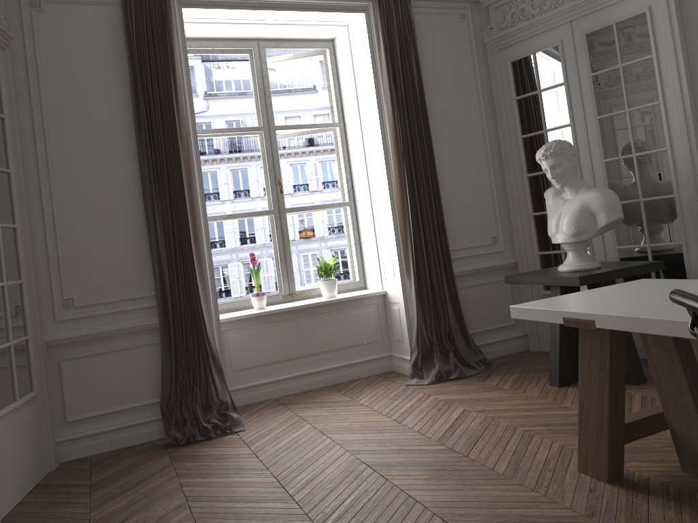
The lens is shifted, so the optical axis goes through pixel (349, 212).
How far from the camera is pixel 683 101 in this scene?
13.5 ft

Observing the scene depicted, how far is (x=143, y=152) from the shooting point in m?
4.13

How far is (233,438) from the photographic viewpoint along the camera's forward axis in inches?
152

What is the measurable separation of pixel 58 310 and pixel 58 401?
58 cm

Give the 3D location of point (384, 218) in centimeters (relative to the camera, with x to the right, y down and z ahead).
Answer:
(29, 5, 505)

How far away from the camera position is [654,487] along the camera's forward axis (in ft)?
8.10

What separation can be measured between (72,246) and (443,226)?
9.08ft

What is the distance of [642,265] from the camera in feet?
13.0

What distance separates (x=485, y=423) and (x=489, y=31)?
3361 mm

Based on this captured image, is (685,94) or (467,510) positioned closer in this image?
(467,510)

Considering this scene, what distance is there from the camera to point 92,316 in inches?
157

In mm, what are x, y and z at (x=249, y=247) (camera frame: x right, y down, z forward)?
(-1330, 465, 8025)

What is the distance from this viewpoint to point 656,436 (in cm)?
299

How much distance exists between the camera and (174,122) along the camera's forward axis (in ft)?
13.9

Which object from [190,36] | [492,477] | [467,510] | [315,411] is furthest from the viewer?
[190,36]

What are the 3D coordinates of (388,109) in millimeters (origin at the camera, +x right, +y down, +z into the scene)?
(322, -836, 4867)

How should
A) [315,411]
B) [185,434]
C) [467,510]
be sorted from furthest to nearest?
[315,411] > [185,434] > [467,510]

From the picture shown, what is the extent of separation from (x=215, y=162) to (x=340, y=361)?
3910 mm

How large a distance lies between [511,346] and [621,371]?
2764 millimetres

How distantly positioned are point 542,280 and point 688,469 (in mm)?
1647

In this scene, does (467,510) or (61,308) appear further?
(61,308)

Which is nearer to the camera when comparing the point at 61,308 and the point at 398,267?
the point at 61,308

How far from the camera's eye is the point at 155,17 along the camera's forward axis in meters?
4.24
